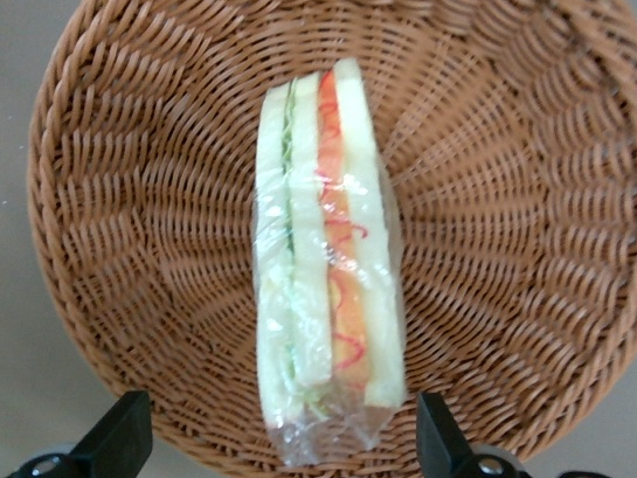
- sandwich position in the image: (324,261)
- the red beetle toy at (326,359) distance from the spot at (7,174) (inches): No red beetle toy visible
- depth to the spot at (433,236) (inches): 9.6
